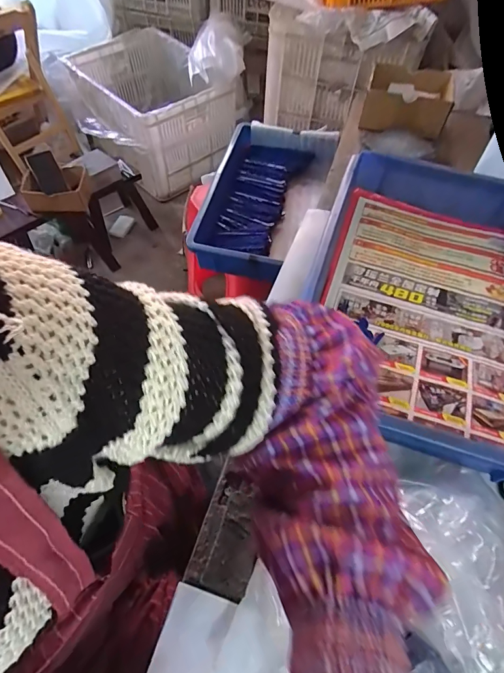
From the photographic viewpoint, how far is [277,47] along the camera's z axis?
3.606ft

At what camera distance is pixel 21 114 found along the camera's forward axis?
58.17 inches

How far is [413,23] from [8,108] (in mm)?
1392

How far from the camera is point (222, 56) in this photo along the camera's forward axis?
130.2cm

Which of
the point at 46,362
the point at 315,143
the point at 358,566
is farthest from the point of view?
the point at 315,143

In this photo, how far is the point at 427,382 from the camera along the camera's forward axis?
431 millimetres

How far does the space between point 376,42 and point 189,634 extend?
128.6cm

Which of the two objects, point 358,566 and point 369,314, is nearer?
point 358,566

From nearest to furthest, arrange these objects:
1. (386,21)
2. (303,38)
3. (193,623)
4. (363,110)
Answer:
(193,623) → (363,110) → (386,21) → (303,38)

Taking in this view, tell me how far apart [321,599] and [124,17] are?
237.2 centimetres

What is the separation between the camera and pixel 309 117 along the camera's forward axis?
1.215 meters

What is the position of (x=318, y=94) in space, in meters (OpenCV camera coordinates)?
(0.212, -0.766, 1.157)

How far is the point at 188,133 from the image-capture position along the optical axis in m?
1.381

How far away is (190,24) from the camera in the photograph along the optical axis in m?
1.710

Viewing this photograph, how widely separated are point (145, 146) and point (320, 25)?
2.242ft

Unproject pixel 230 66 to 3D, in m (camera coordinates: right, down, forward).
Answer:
(-0.077, -0.980, 1.327)

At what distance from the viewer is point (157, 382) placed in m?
0.168

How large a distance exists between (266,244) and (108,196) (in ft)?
2.512

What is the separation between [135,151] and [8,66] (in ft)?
1.881

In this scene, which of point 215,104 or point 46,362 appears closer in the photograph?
point 46,362

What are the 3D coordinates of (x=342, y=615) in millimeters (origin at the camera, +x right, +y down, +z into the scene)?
(40, 124, 162)

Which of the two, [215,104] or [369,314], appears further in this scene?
[215,104]

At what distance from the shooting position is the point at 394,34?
96.4cm
